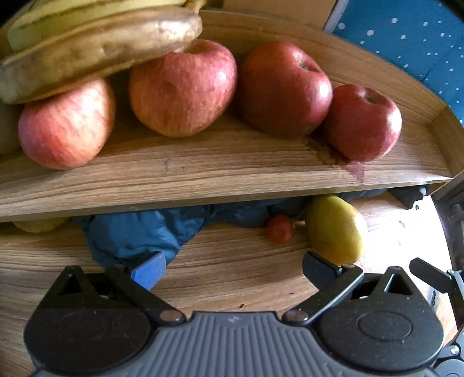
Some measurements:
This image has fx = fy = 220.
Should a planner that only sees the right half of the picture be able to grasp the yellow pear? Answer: yes
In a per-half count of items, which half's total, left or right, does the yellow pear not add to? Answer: left
